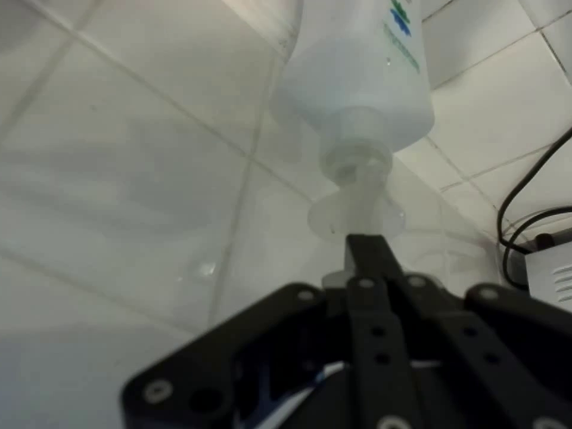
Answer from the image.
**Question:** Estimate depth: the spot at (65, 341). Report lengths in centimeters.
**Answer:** 16.5 cm

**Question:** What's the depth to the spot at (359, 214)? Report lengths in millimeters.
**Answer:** 172 mm

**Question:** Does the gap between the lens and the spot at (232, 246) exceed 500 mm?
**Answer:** no

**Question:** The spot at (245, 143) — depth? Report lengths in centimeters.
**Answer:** 26.5 cm

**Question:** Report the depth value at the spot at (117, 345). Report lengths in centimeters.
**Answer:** 17.7 cm

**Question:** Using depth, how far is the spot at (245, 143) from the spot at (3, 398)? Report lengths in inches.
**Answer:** 6.8 in

